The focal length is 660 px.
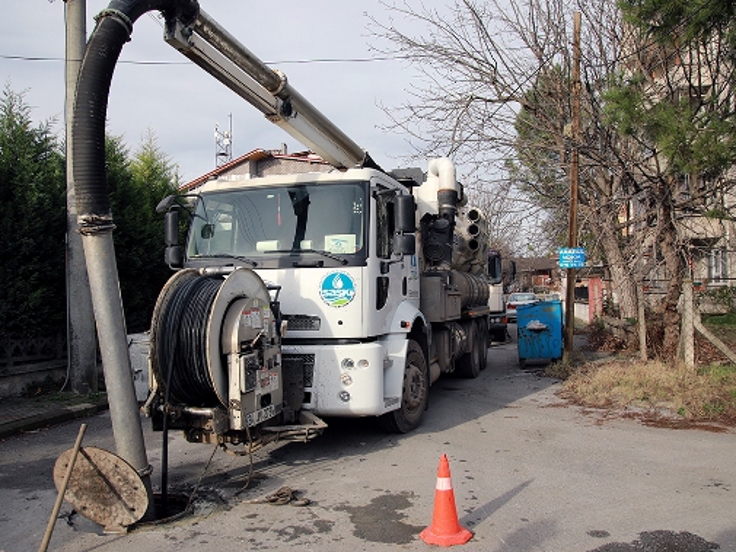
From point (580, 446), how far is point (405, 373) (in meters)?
2.16

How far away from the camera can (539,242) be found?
16.7 m

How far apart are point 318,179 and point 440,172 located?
3291mm

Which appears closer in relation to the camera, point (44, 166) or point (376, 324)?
point (376, 324)

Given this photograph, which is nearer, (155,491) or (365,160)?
(155,491)

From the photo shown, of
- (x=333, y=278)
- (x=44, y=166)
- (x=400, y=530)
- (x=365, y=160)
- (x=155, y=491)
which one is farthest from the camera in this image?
(x=44, y=166)

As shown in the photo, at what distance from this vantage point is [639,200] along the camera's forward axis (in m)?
13.7

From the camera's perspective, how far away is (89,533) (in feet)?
16.3

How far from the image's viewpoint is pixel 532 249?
1667 centimetres

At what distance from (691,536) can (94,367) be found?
9008mm

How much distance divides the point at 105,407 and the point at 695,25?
32.6 feet

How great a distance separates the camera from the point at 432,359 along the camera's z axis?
9.42 metres

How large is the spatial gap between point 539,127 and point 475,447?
8.64 m

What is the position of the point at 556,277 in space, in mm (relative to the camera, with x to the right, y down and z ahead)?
(12621, 102, 43816)

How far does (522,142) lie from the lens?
1417cm

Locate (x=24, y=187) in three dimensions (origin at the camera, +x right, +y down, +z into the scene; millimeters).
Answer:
(-5382, -1390, 10332)

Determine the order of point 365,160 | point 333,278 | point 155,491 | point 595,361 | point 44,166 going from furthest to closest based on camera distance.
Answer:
point 595,361 → point 44,166 → point 365,160 → point 333,278 → point 155,491

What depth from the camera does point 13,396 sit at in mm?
10146

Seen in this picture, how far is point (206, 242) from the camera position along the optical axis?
7.62 metres

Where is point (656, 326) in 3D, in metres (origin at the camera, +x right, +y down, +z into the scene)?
(5.88, 1.04, 13.28)

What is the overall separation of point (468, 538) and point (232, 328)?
2548 mm

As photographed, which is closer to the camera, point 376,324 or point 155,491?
point 155,491

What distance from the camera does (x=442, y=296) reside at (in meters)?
9.51
